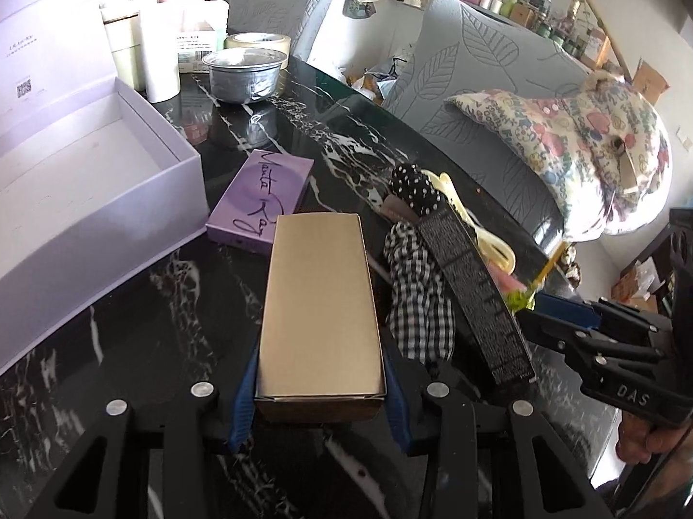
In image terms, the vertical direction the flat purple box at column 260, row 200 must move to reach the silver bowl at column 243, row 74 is up.
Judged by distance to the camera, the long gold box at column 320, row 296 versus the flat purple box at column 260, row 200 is closer.
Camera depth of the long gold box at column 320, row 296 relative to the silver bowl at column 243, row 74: closer.
